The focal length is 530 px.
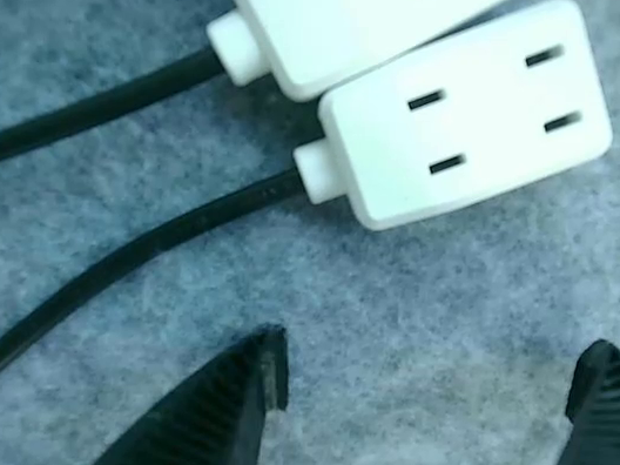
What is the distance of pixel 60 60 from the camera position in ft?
0.339

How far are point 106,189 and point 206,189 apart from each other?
0.064 feet

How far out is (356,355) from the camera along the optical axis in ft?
0.381

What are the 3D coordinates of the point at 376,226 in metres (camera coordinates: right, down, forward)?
(0.012, -0.001, 0.096)

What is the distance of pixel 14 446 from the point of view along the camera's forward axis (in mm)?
117

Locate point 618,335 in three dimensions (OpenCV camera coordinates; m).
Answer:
(0.069, 0.023, 0.116)

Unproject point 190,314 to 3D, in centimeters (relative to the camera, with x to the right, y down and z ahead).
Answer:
(-2.5, 1.7, 11.3)

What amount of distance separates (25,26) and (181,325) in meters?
0.065

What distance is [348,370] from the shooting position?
0.117m

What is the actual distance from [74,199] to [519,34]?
0.293ft

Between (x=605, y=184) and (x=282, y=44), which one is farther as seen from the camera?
(x=605, y=184)

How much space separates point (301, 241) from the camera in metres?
0.112

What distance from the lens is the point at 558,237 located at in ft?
0.370

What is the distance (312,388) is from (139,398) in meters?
0.037

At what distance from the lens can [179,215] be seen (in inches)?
4.33

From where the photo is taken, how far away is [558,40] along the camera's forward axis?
0.089 metres

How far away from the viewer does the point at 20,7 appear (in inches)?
3.98

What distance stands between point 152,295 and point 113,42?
0.165ft

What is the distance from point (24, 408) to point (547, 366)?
0.374 ft

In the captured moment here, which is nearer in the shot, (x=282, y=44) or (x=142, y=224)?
(x=282, y=44)

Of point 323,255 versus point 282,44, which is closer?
point 282,44
